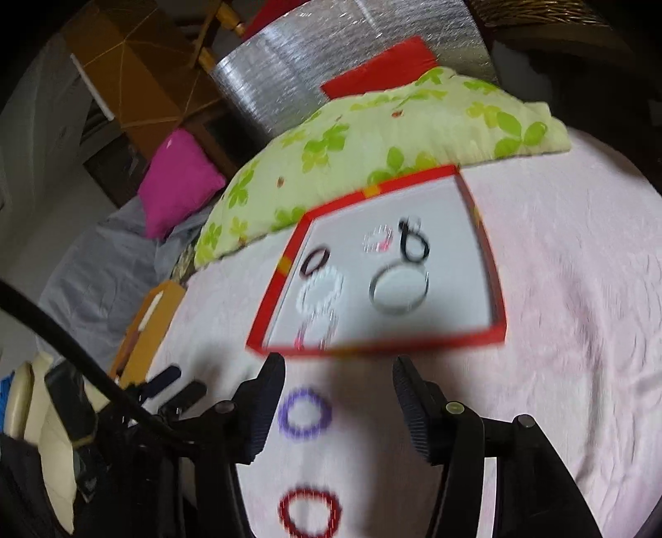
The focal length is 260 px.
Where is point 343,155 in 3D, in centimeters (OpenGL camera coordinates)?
(1.3, 23.5, -39.5)

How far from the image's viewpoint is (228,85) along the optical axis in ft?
2.413

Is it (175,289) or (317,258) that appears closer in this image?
(317,258)

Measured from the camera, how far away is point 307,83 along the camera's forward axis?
717 millimetres

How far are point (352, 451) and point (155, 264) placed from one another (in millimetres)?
859

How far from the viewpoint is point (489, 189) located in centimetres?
28.2

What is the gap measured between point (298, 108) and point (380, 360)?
3.307 ft

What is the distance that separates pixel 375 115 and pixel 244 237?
378 millimetres

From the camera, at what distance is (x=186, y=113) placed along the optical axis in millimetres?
688

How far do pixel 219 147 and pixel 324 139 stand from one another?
2.208ft

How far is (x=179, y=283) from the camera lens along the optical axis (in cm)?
66.3

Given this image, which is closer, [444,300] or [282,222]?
[444,300]

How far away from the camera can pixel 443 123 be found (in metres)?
0.302

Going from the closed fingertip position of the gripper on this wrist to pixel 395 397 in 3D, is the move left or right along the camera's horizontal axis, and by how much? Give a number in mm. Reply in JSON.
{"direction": "right", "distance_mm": 47}

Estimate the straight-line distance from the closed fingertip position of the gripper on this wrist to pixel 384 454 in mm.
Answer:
101

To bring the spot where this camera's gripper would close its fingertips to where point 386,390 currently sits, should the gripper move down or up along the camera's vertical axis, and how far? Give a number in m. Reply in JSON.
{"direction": "down", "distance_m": 0.046}

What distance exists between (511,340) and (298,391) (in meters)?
0.203

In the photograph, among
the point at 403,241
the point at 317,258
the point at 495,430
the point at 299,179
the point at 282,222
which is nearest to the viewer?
the point at 495,430

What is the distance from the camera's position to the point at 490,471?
4.58 inches

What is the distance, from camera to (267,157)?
503 millimetres

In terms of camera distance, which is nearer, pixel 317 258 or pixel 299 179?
pixel 317 258

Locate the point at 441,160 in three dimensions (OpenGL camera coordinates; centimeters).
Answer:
(16.5, 20.4, -33.4)

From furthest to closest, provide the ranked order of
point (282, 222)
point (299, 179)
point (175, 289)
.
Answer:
point (175, 289)
point (282, 222)
point (299, 179)

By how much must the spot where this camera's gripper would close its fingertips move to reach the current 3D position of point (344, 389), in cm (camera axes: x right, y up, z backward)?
(0.7, -5.2, -9.0)

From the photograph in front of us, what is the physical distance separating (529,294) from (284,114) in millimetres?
1060

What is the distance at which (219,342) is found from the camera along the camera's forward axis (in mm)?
373

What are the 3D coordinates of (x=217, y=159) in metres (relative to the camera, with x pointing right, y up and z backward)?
(-0.465, 0.524, -0.830)
